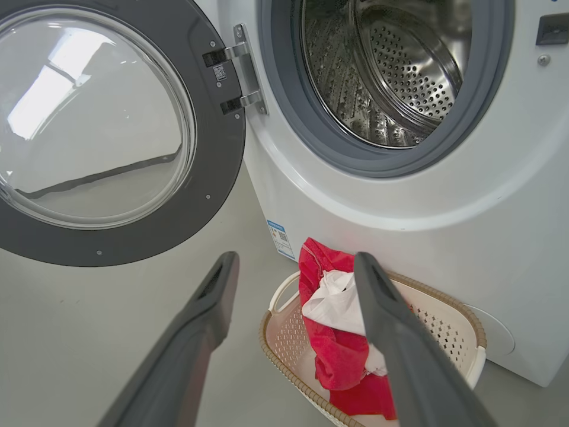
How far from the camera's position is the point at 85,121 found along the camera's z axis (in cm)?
43.3

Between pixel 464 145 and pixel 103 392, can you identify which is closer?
pixel 464 145

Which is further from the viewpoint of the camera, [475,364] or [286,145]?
[286,145]

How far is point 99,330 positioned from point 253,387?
1.673 ft

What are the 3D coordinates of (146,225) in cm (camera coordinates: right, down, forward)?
(-25.0, 2.1, 52.7)

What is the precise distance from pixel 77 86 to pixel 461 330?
654 mm

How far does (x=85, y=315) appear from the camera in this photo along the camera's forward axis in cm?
84.0

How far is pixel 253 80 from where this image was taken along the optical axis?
0.534 meters

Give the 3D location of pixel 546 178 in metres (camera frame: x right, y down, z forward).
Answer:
(0.251, -0.034, 0.272)

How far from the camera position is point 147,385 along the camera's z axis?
5.8cm

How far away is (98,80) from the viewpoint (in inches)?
16.75

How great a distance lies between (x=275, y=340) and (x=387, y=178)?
0.327m

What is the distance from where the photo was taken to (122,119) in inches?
17.98

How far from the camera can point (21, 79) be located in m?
0.384

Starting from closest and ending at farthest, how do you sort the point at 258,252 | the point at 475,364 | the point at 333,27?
the point at 475,364 < the point at 333,27 < the point at 258,252

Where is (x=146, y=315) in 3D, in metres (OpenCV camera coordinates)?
(-0.381, 0.280, 0.780)

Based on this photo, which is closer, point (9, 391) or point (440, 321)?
point (440, 321)

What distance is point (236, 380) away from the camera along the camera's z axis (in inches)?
21.78

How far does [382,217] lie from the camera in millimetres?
478

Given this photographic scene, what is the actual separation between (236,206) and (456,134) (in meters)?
0.945

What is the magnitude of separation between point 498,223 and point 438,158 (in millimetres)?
104

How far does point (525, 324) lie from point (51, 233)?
712 mm

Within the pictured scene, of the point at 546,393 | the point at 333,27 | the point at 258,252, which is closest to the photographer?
the point at 546,393
